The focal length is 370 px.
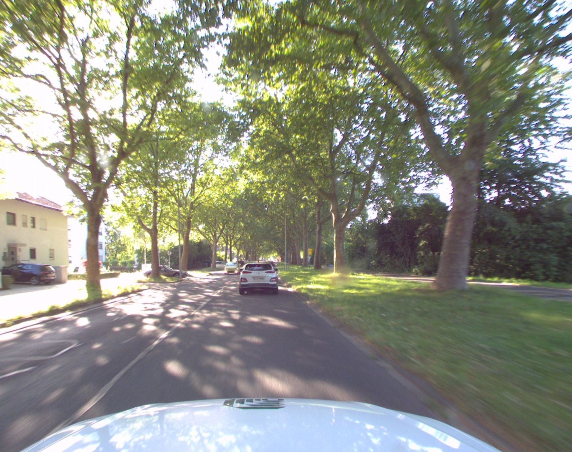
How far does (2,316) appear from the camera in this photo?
8.55 metres

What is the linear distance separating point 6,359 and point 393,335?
633 cm

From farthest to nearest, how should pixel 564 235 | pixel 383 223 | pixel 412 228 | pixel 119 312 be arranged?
pixel 383 223 → pixel 412 228 → pixel 564 235 → pixel 119 312

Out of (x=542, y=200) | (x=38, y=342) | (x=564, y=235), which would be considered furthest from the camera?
(x=542, y=200)

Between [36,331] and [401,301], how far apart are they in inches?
372

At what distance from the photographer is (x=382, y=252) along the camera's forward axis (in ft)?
118

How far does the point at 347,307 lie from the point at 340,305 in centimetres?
30

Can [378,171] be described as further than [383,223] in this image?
No

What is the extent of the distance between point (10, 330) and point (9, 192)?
13.5 metres

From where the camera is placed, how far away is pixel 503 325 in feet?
22.8

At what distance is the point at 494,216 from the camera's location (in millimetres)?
21992

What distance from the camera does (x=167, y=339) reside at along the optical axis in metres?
6.87

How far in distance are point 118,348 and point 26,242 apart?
30119 millimetres

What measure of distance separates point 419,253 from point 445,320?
2282 centimetres

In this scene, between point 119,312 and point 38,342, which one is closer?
point 38,342

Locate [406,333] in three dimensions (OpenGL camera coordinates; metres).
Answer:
(2.02, -1.82, -6.44)

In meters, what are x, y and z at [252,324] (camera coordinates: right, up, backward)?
(-0.84, -2.32, -8.56)

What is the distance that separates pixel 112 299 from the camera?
48.1ft

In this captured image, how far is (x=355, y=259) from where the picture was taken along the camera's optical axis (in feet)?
154

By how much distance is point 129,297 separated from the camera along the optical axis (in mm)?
15553

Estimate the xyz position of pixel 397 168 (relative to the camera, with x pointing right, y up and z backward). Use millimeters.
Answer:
(4458, 2274, -16130)

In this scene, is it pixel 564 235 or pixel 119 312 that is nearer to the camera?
pixel 119 312

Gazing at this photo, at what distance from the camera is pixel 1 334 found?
737 centimetres
